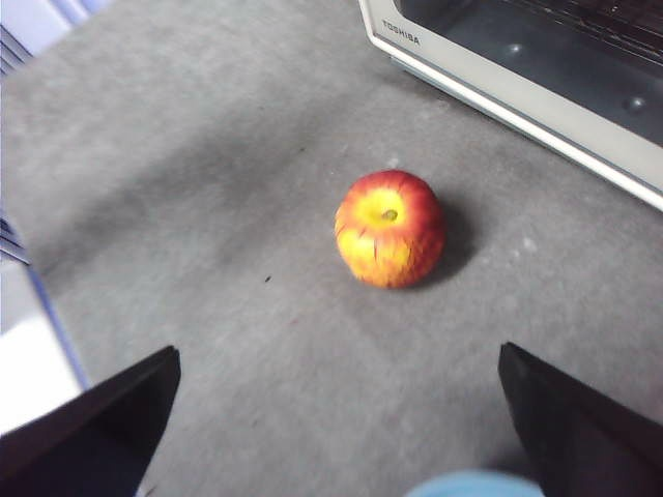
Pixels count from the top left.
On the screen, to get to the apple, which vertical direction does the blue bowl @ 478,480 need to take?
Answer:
up
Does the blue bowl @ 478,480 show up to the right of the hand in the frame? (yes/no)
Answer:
yes
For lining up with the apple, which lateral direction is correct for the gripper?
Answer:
right
